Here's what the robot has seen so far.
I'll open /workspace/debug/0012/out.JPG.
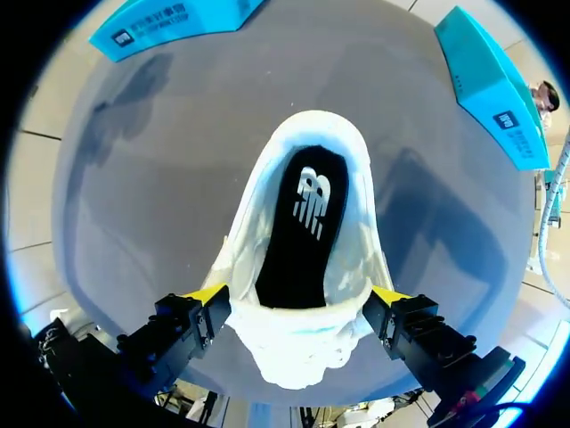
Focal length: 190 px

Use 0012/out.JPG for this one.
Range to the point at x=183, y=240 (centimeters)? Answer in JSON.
{"result_cm": 19.6}
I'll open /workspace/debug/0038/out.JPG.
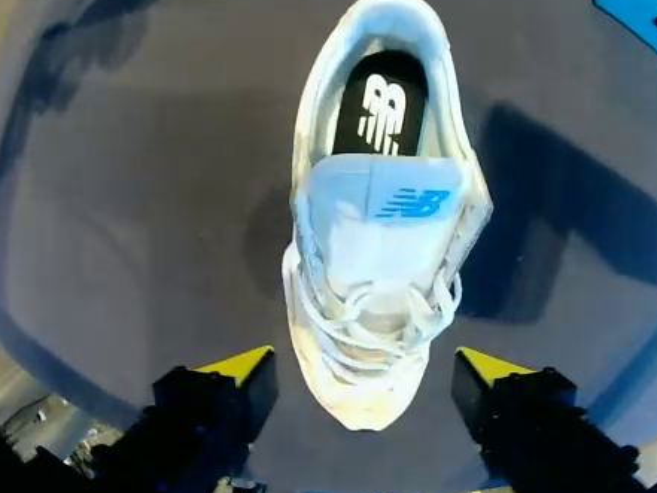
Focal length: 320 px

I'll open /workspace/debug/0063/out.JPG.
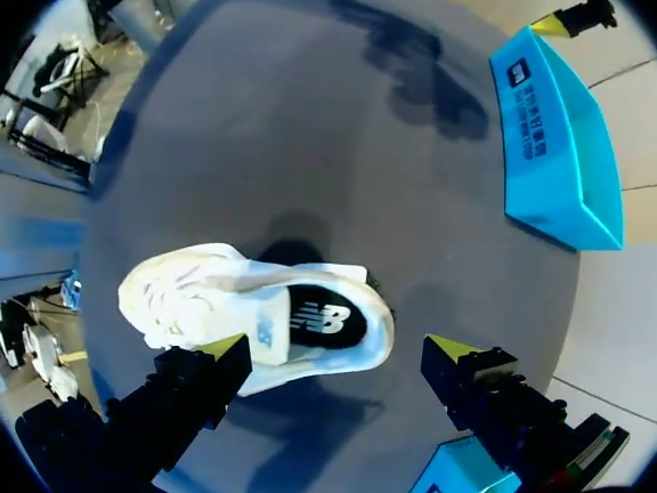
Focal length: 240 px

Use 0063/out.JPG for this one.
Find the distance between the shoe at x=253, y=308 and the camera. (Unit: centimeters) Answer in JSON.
{"result_cm": 16.7}
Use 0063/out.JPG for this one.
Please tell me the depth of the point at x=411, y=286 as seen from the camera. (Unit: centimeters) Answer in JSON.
{"result_cm": 27.4}
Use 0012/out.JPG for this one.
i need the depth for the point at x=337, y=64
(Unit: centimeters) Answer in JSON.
{"result_cm": 18.8}
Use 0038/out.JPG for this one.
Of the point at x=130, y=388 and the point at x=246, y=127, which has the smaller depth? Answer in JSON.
{"result": "point at x=246, y=127"}
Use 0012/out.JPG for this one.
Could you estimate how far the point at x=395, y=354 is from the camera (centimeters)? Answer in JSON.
{"result_cm": 5.9}
